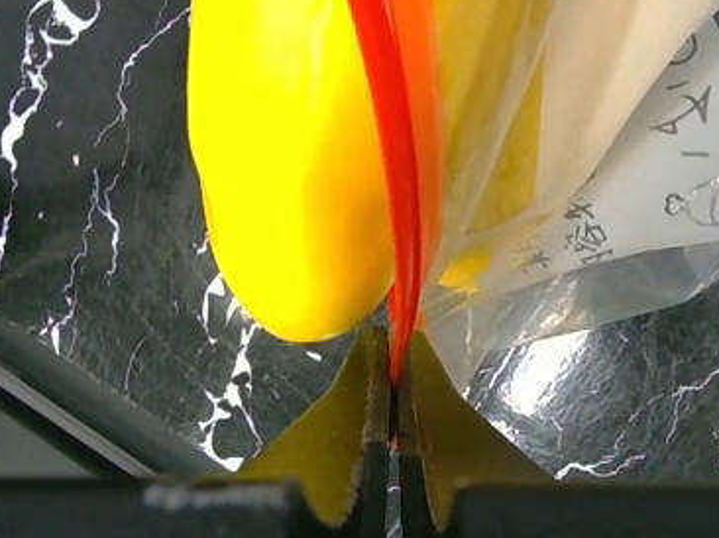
The depth of pixel [156, 42] is 28.2 centimeters.
From where the picture was taken, pixel [38, 295] is about 32.7 centimeters away.
As for pixel [704, 171] and pixel [258, 269], the farther away is pixel [704, 171].
In terms of distance to the camera, between pixel [20, 232] and pixel [714, 432] the larger belongs to pixel [20, 232].
The estimated depth of pixel [22, 293] from the camera is 33.0 centimeters.
